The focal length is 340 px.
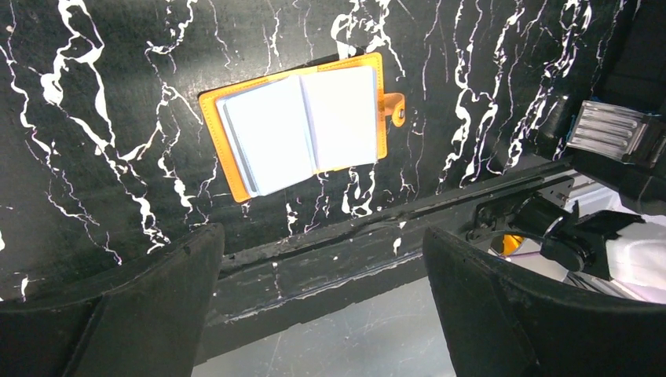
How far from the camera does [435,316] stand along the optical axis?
0.595 meters

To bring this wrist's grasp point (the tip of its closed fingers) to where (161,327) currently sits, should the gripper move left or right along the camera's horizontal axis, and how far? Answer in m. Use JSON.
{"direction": "left", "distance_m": 0.044}

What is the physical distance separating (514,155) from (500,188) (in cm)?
5.2

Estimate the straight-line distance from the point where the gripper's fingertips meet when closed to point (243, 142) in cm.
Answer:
16.3

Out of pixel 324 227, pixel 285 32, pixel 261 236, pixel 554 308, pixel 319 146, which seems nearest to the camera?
pixel 554 308

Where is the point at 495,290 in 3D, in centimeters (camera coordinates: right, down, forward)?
(4.4, 2.6, 8.8)

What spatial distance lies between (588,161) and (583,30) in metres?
0.185

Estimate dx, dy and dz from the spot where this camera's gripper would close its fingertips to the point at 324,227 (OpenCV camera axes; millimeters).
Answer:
(0, 23, 239)

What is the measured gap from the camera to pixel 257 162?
29.9 centimetres

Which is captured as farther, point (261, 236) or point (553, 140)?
point (553, 140)

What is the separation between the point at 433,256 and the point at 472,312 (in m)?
0.038

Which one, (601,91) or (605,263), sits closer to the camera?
(605,263)

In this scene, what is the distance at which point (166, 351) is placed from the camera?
0.098 m

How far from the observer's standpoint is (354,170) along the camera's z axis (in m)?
0.365

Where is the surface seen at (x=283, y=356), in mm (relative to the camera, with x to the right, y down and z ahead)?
(-60, 231, 476)

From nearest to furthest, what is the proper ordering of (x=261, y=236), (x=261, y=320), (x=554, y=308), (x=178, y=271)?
(x=554, y=308)
(x=178, y=271)
(x=261, y=236)
(x=261, y=320)

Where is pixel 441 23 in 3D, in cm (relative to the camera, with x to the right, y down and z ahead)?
(10.9, -16.0, 31.9)

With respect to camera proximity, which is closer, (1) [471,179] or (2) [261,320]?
(2) [261,320]

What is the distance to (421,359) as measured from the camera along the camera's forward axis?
657 mm

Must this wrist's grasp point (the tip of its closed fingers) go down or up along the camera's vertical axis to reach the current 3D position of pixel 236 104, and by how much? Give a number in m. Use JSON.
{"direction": "up", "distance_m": 0.087}

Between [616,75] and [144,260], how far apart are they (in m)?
0.581

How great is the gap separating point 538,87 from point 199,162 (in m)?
0.402

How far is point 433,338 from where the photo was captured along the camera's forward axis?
24.86 inches

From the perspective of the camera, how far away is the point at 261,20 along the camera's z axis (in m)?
0.257

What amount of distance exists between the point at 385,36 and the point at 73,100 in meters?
0.251

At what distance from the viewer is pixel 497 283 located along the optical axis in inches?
3.41

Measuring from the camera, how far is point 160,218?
30.4 cm
